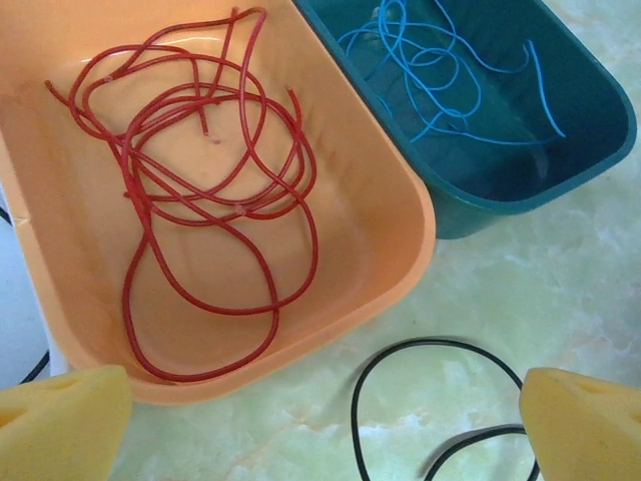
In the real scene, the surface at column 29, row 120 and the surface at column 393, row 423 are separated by 24 centimetres, point to point.
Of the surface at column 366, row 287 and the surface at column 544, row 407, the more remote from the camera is the surface at column 366, row 287.
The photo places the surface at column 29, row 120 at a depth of 20 centimetres.
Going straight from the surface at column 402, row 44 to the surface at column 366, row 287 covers 21 centimetres.
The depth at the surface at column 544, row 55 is 27 centimetres.
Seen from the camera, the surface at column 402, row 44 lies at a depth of 31 centimetres.
